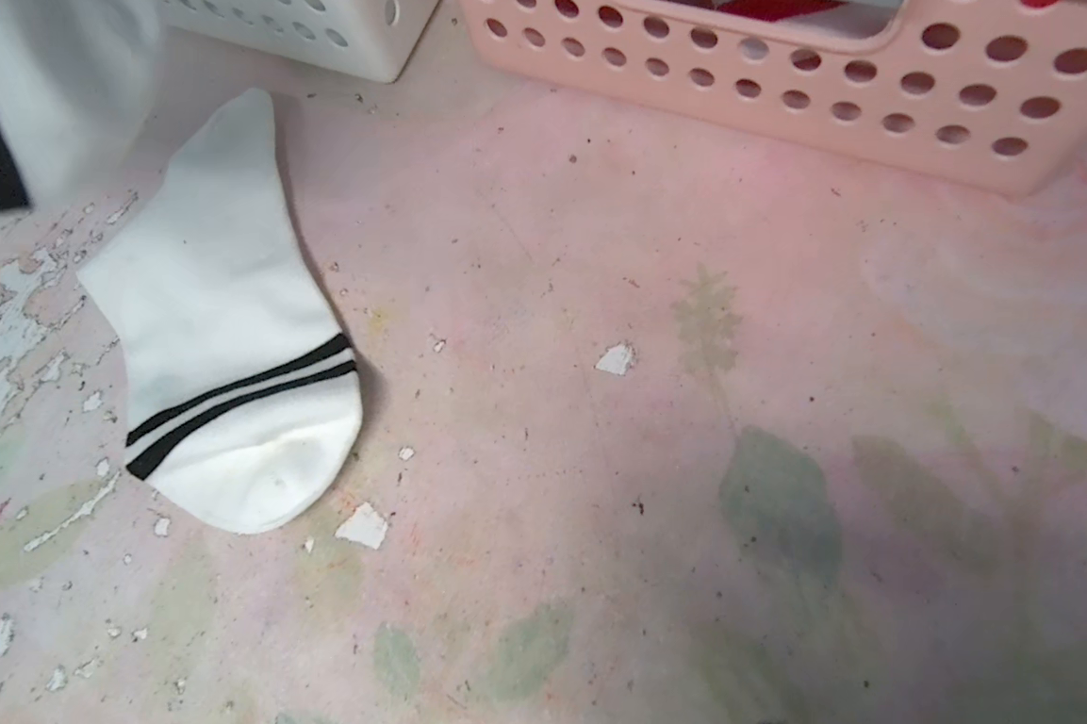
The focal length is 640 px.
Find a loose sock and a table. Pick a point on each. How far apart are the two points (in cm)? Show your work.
Loose sock: at (233, 354), depth ≈ 22.9 cm
Table: at (603, 571), depth ≈ 18.8 cm
Offset in the image plane ≈ 14.3 cm
Depth offset = 22.9 − 18.8 = 4.1 cm
Total distance = √(offset in the image plane² + depth offset²) = √(14.3² + 4.1²) = 14.9 cm
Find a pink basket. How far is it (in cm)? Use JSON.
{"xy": [703, 72], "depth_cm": 20.7}
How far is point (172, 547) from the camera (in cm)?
21.4
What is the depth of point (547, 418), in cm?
20.4
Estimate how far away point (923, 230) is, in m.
0.201
